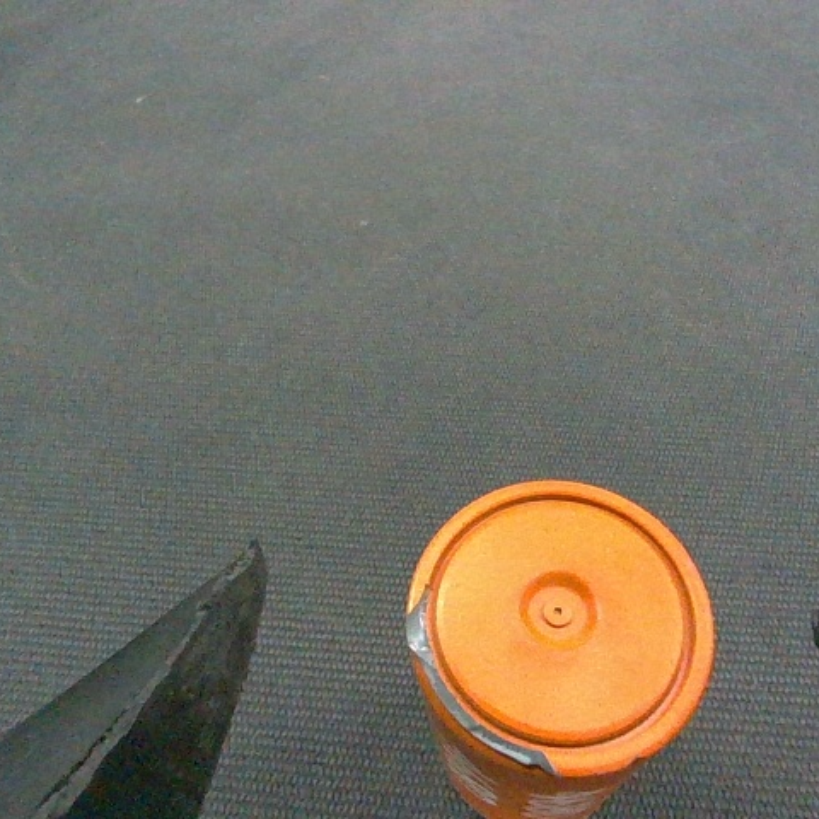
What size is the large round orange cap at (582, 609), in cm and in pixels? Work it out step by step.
Actual size ≈ 4.1 cm
Edges: (429, 632), (704, 592)
Size in pixels = √((704 − 429)² + (632 − 592)²) = 278 px
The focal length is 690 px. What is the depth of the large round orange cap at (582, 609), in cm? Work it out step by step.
Depth = focal length × actual size / size in pixels = 690 × 4.1 / 278 = 10.2 cm
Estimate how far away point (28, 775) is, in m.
0.06
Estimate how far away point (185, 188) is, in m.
0.34
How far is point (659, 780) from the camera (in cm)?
16.0
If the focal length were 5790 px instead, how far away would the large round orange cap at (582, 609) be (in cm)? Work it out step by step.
Depth = focal length × actual size / size in pixels = 5790 × 4.1 / 278 = 85.4 cm
